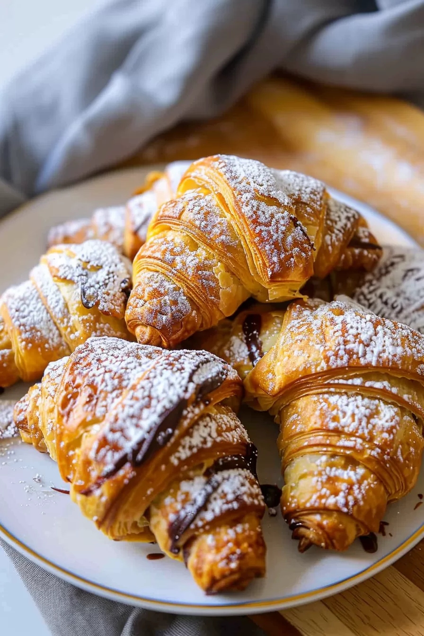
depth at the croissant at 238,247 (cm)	42.4
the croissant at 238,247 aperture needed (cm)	6.9
